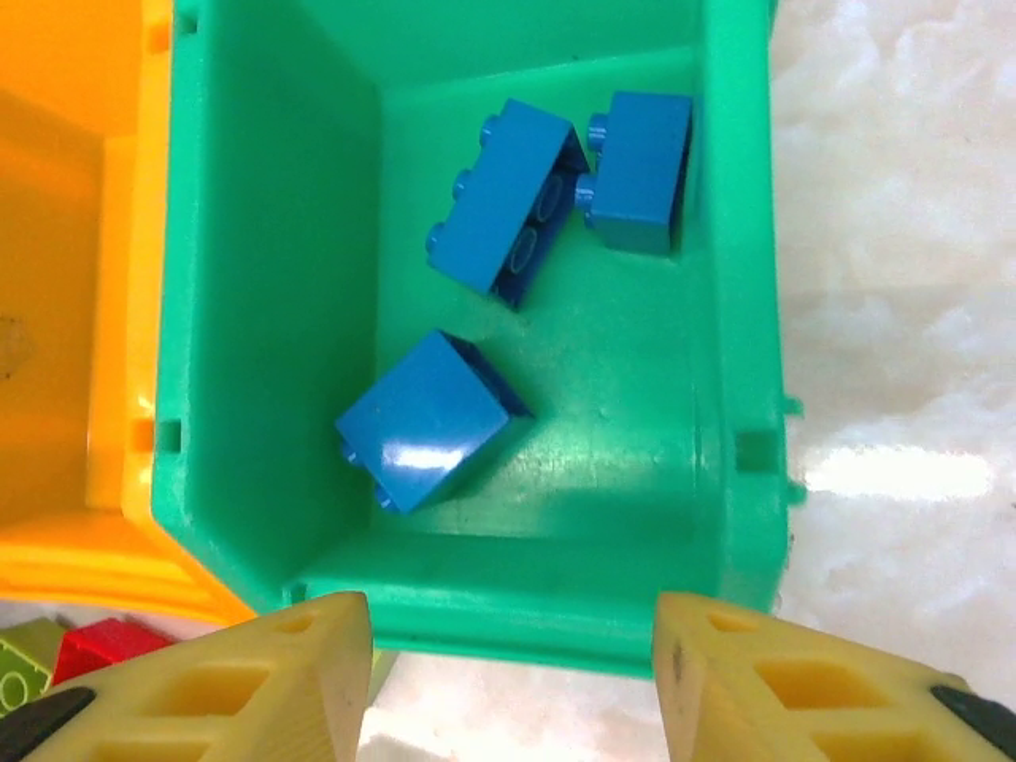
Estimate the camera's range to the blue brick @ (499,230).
Around 157 mm.
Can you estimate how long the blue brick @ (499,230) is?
My estimate is 48 mm.
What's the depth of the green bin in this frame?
176 mm.
